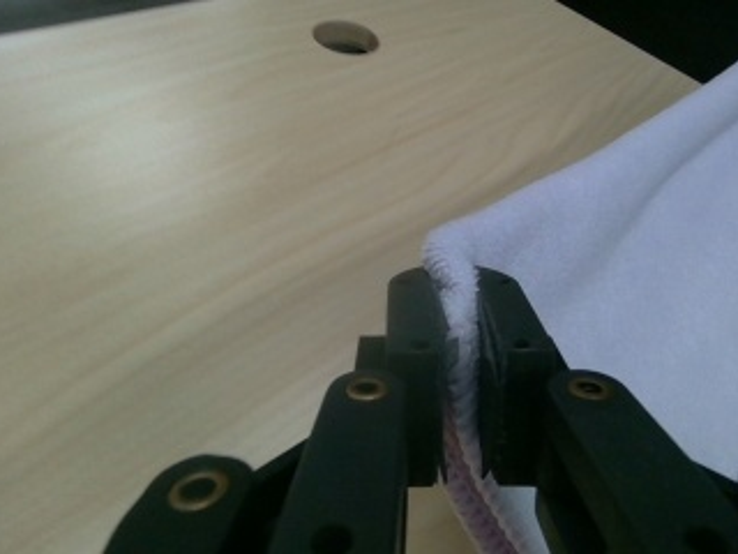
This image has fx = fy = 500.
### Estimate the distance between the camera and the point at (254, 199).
0.253 metres.

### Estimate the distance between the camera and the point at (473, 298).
0.120 metres.

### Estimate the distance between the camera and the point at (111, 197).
0.240 metres.

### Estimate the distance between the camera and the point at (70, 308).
0.202 metres.

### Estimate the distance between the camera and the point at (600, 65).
0.410 metres.

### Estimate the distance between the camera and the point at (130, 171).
0.252 metres.

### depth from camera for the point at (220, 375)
I'd estimate 0.194 metres.

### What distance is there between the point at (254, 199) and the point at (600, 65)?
That's roughly 0.329 metres.

